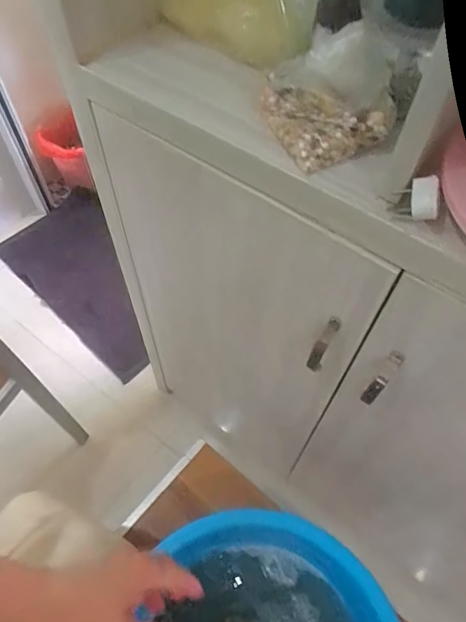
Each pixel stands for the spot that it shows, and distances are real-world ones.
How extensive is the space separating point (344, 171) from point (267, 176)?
0.221 feet

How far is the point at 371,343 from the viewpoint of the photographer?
1.523 feet

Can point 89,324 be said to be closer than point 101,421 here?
No

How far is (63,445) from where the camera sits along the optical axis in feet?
3.64

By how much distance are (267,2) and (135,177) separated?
34.0 centimetres

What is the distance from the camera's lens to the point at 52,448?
43.11 inches

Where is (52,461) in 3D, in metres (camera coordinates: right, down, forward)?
(-0.448, 0.374, 1.101)

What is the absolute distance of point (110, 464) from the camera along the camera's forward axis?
112.5 centimetres

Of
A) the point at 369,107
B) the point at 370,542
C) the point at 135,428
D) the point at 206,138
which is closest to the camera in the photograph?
the point at 369,107

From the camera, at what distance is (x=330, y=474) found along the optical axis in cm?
79.5

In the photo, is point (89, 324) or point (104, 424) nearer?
point (104, 424)

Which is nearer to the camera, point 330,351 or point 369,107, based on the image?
point 369,107

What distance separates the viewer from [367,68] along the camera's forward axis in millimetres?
360

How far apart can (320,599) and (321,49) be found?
1.979 ft

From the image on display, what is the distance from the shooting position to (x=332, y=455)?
745 mm

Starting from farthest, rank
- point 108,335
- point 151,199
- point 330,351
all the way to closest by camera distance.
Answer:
1. point 108,335
2. point 151,199
3. point 330,351

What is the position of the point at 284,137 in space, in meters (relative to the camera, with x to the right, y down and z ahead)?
(0.046, -0.154, 0.393)

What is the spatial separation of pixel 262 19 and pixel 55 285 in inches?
43.87

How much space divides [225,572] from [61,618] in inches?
12.54

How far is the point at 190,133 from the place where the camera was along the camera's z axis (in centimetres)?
42.3

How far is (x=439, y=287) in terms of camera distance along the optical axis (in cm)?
35.9

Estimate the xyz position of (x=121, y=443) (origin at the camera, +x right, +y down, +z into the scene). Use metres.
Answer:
(-0.288, 0.340, 1.139)

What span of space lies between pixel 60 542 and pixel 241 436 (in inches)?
28.37
